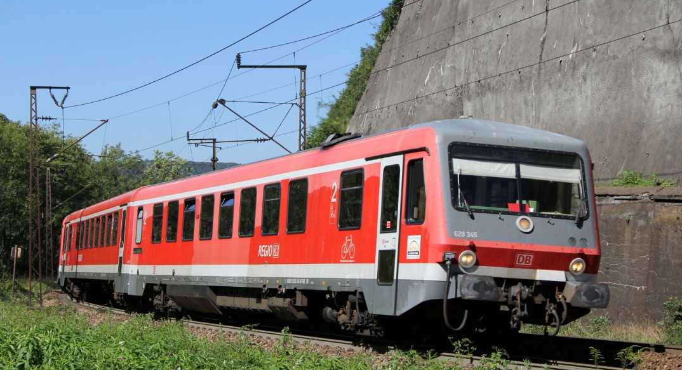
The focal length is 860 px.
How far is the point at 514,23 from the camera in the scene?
3172cm

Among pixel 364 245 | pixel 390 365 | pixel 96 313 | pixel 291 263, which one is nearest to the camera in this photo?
pixel 390 365

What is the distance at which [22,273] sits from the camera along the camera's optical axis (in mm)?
69590

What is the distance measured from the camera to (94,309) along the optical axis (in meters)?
25.7

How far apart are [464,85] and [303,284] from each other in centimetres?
2198

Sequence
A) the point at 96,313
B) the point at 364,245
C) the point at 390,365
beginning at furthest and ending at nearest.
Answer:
the point at 96,313, the point at 364,245, the point at 390,365

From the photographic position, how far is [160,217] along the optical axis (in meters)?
21.1

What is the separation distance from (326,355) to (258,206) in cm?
517

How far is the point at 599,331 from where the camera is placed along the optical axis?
18555 millimetres

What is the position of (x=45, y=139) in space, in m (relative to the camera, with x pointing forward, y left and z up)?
(77.41, 26.51, 4.04)

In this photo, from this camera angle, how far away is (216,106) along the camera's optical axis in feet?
104

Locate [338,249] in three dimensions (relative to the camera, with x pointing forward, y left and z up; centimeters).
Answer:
(1324, 3, -98)

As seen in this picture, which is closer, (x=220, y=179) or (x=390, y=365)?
(x=390, y=365)

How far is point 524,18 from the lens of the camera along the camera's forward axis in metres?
31.1

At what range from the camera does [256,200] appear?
16.2 m

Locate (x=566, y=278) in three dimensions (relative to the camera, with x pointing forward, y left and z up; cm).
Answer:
(1142, -299, -124)

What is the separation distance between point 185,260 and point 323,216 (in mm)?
6531

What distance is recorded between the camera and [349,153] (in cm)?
1331

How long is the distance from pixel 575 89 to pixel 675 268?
9436 millimetres

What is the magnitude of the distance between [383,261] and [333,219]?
1715 mm

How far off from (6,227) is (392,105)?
40.0 meters

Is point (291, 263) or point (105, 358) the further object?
point (291, 263)

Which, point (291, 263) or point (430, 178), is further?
point (291, 263)
